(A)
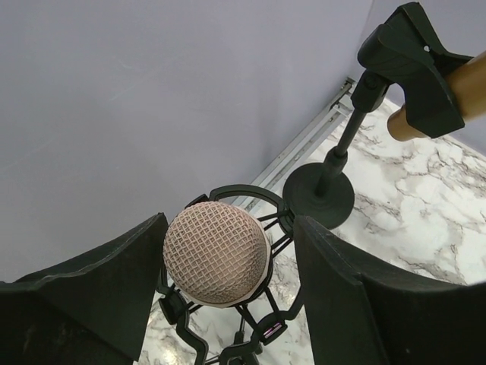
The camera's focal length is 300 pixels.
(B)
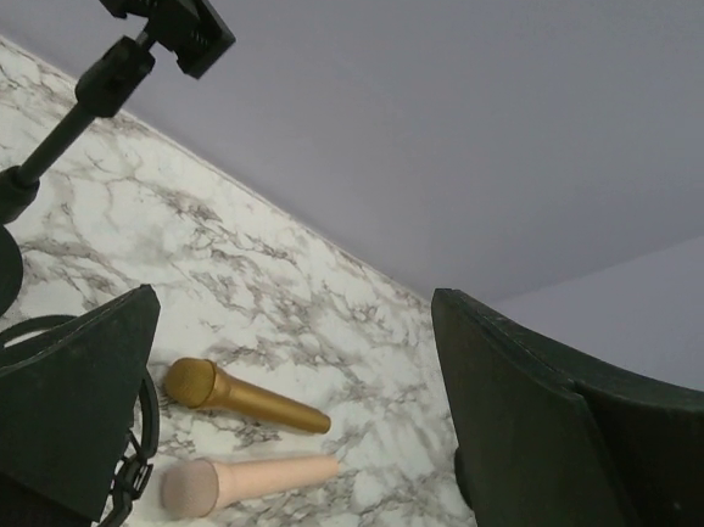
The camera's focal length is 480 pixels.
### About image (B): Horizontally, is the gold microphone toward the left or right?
left

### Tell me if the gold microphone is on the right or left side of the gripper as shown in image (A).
right

